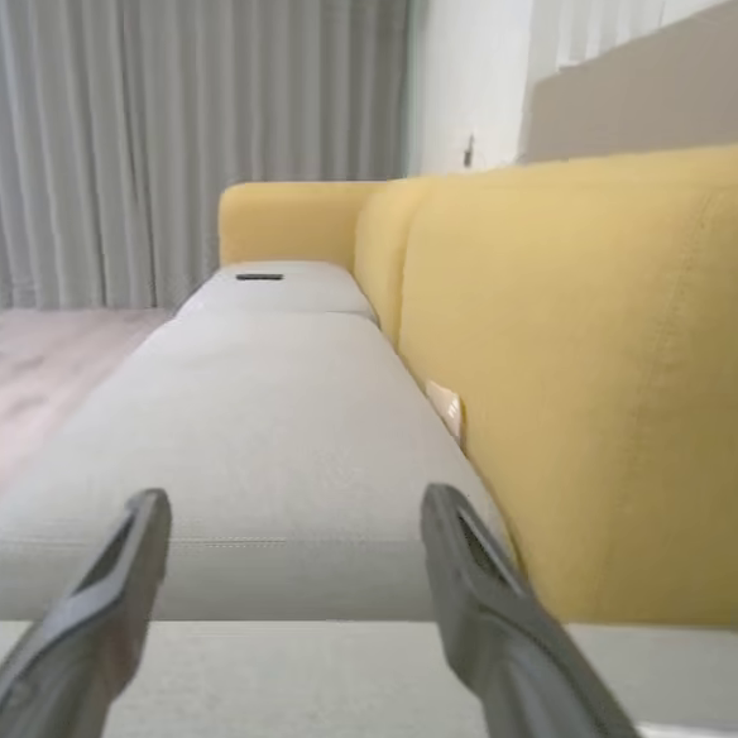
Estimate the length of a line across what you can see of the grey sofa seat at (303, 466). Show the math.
Physical size ≈ 51.9 cm
Edge pixels: (24, 466), (470, 466)
Size in pixels = 470 − 24 = 446 px
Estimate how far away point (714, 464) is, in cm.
48.3
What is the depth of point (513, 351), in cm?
71.0
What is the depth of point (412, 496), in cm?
64.4
